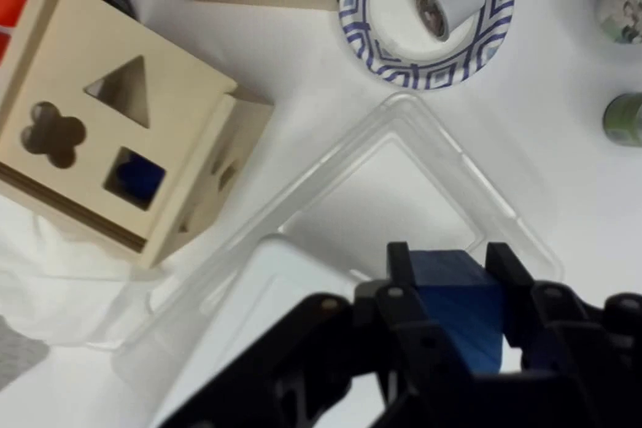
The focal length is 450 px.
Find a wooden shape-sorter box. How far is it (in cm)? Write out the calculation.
Pixel: (119, 129)
Endpoints: (60, 225), (160, 37)
Size in the image = √((160 - 60)² + (225 - 37)²) = 213 px
Actual size ≈ 14.8 cm
Distance = focal length · actual size / size in the image = 450 · 14.8 / 213 = 31.3 cm
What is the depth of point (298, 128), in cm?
43.9
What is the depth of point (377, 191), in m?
0.46
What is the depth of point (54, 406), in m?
0.51
